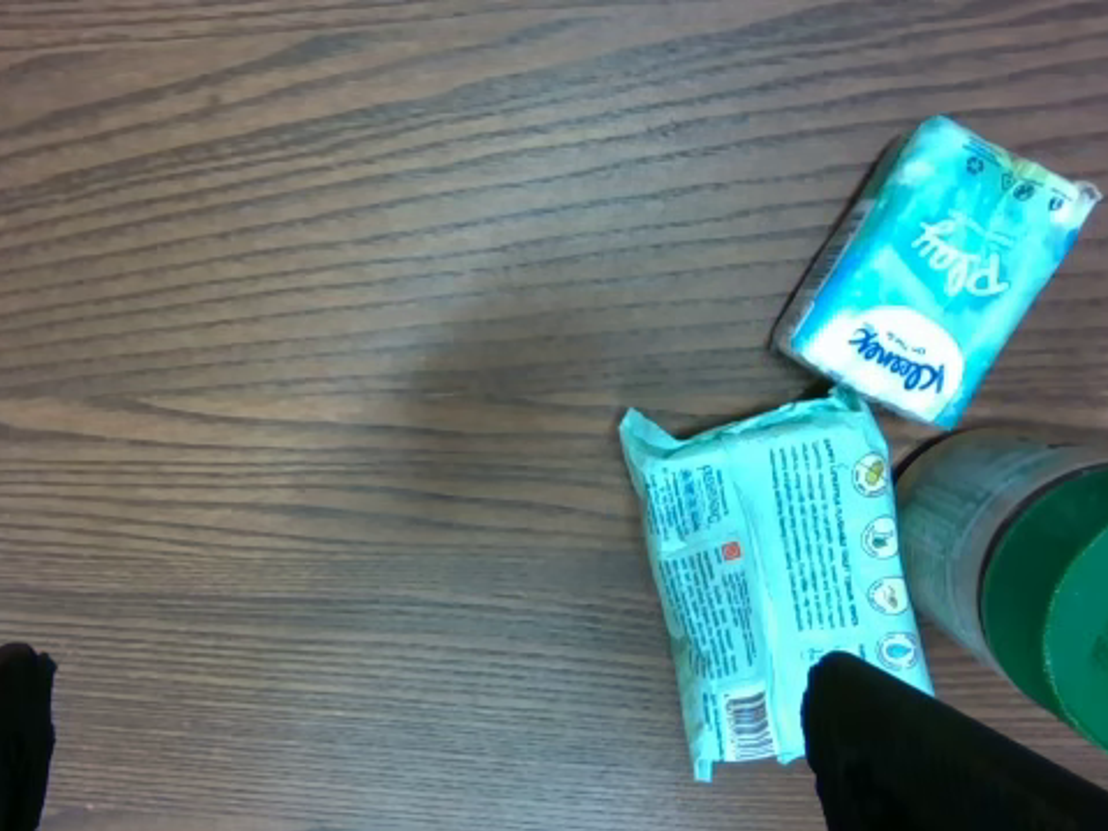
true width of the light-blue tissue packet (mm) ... 56
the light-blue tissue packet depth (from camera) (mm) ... 206
